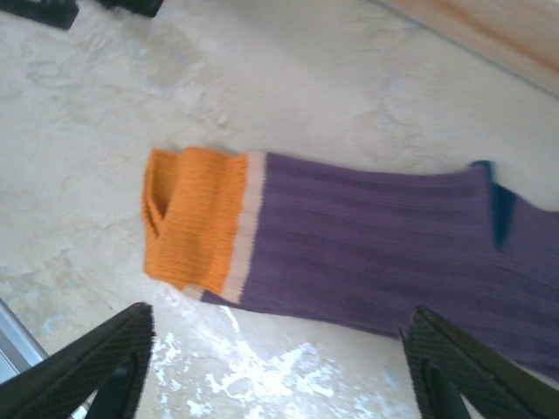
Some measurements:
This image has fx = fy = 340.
Question: how far apart the point at (292, 181) and the point at (353, 20)
Answer in metres.
Answer: 0.112m

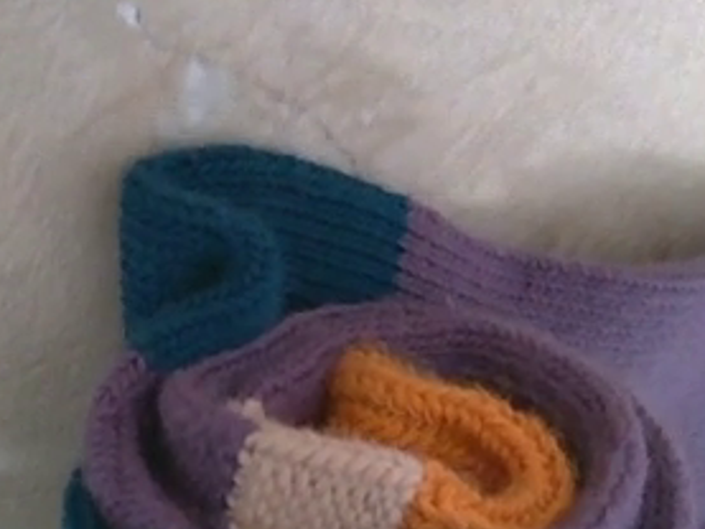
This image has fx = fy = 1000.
Question: how far apart the point at (115, 293) and the point at (235, 464)
Answer in metres.
Answer: 0.026m

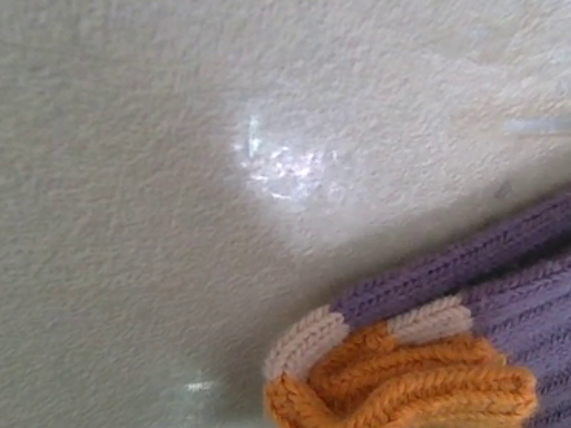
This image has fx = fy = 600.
Question: how far apart the point at (366, 112) and the point at (519, 172)
Answer in metres.
Answer: 0.029m

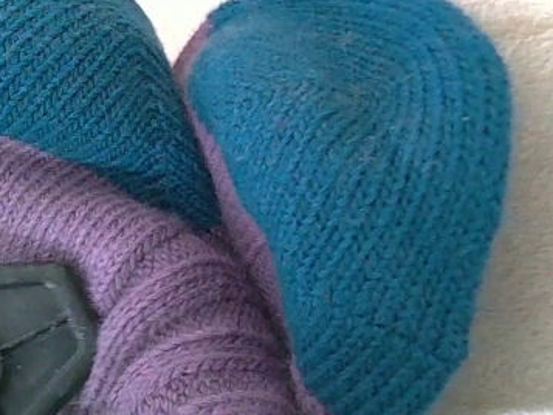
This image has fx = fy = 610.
Question: how far apart the point at (10, 109) and the point at (364, 341)
Answer in metres.
Answer: 0.058m

